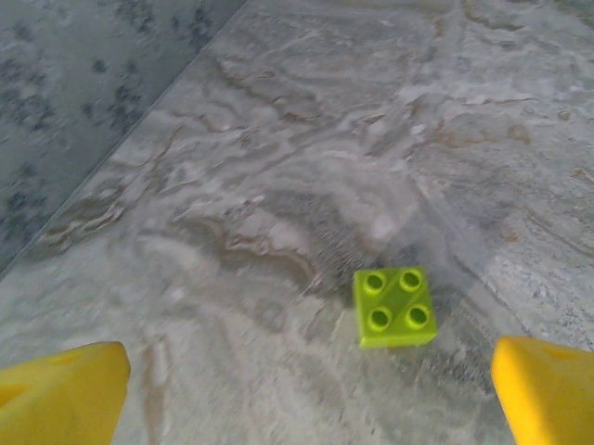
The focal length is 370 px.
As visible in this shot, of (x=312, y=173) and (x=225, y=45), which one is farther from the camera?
(x=225, y=45)

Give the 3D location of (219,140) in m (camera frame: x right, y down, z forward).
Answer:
(-0.055, -0.055, 0.242)

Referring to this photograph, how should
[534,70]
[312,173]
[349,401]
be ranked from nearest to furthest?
[349,401] < [312,173] < [534,70]

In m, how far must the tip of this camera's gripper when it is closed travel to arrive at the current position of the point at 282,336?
0.086

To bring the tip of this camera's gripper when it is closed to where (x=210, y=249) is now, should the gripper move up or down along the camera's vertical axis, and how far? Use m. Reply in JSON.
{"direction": "up", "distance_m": 0.020}

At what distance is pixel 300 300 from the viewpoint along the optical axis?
18.4 centimetres

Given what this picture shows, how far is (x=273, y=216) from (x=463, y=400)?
130mm

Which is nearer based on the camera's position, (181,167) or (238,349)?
(238,349)

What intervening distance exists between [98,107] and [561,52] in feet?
1.118

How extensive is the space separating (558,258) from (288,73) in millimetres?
209

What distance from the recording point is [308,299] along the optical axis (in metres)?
0.183

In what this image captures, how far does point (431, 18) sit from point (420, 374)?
269 mm

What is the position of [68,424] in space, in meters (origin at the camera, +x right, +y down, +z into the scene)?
(-0.047, 0.041, 0.073)

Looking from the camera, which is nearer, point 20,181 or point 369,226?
point 369,226

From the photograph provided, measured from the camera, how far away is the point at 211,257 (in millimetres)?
200

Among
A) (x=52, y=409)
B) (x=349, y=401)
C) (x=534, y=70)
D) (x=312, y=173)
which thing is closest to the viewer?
(x=52, y=409)

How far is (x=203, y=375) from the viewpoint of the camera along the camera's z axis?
17.0cm

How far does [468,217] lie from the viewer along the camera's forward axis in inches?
7.85

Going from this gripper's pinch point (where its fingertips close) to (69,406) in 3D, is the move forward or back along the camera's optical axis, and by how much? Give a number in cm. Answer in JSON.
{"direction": "back", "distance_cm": 2.0}

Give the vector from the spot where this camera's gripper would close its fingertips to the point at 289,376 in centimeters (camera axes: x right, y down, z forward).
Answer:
(-0.7, 3.6, 7.4)

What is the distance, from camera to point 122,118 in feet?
0.970

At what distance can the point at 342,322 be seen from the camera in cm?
17.7

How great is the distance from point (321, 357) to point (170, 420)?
7.3cm

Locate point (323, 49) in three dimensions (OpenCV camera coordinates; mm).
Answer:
(17, -134, 280)

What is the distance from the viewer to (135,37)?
0.924ft

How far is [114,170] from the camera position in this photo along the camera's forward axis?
237 millimetres
